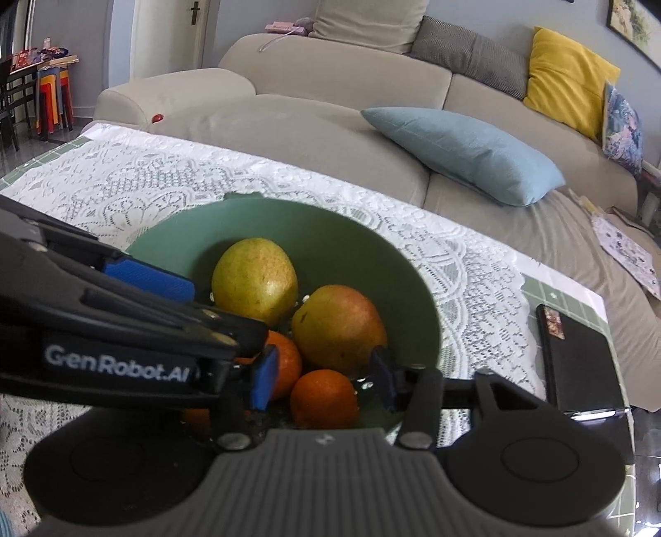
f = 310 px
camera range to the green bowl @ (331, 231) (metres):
0.236
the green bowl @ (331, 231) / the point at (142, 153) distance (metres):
0.459
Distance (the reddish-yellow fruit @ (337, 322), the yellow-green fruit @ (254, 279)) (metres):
0.062
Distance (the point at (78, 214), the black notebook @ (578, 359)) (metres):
0.644
